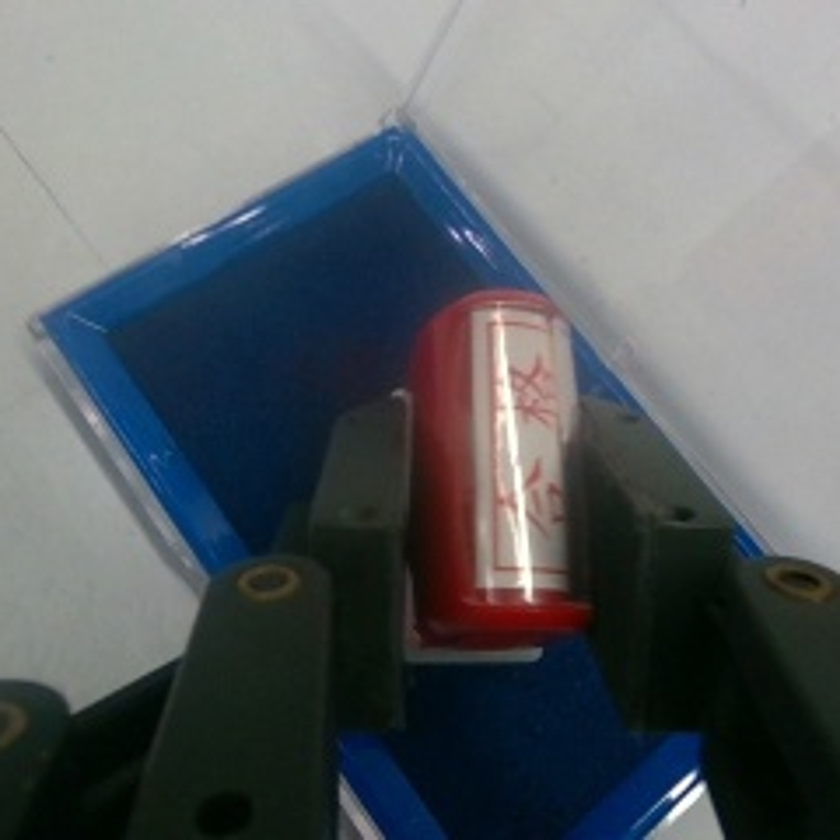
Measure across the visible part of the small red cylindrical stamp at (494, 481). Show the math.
Physical size ≈ 4.6 cm
Endpoints: (485, 292), (502, 645)
Apparent size = √((502 - 485)² + (645 - 292)²) = 353 px
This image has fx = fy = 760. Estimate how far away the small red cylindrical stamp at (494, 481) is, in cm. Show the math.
Depth = focal length · physical size / apparent size = 760 · 4.6 / 353 = 9.9 cm
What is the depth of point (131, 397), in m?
0.135
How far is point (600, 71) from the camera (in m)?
0.193
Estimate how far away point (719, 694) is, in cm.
7.2
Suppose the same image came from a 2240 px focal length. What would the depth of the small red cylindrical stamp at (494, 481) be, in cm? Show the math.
Depth = focal length · physical size / apparent size = 2240 · 4.6 / 353 = 29.2 cm
